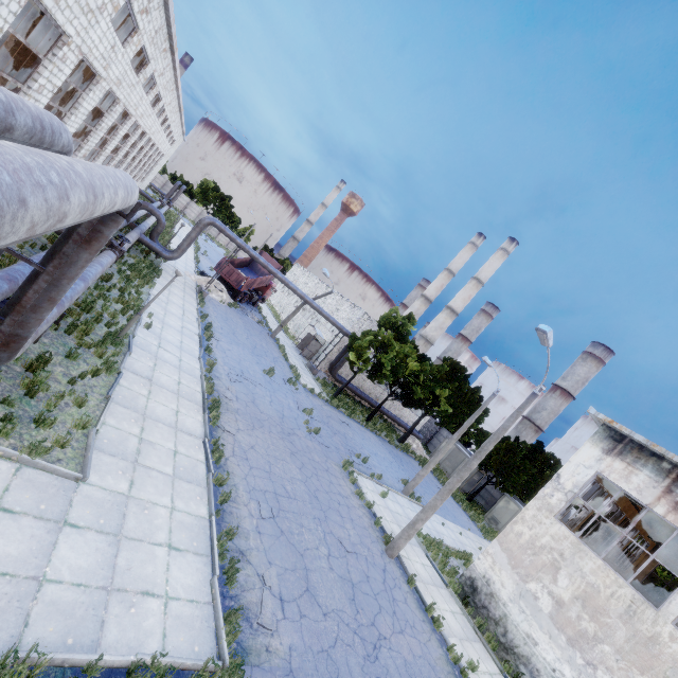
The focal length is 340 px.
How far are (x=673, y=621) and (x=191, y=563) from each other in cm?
1487

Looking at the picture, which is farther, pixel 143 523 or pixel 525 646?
pixel 525 646

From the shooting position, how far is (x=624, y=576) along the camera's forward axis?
24391mm

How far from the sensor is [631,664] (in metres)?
10.8

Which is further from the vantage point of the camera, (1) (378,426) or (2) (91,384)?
(1) (378,426)

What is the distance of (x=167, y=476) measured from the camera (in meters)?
8.55

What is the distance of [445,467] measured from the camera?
3906 cm

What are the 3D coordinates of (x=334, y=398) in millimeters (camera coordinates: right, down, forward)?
(-414, 5198, 29438)

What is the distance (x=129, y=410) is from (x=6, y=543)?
4.66 m

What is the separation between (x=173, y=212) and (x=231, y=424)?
58.4 metres

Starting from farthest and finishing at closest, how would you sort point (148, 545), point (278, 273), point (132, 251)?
point (278, 273), point (132, 251), point (148, 545)

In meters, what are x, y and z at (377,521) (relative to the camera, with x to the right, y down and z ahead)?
(1.68, 7.96, 14.76)

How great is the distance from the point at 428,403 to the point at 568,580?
18.4 meters

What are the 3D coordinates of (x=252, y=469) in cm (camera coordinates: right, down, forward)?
(-294, 445, 1154)

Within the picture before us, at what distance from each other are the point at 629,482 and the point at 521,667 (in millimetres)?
7969

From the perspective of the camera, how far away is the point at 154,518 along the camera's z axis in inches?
287

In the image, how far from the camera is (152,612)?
5.76 meters

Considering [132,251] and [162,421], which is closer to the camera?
[162,421]

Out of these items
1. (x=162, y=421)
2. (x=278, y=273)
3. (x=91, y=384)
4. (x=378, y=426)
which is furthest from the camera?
(x=378, y=426)

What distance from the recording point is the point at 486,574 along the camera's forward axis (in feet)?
48.0

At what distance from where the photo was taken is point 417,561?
14844 mm

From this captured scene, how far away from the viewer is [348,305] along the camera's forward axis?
3744 centimetres

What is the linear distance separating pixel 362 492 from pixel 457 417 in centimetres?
1975
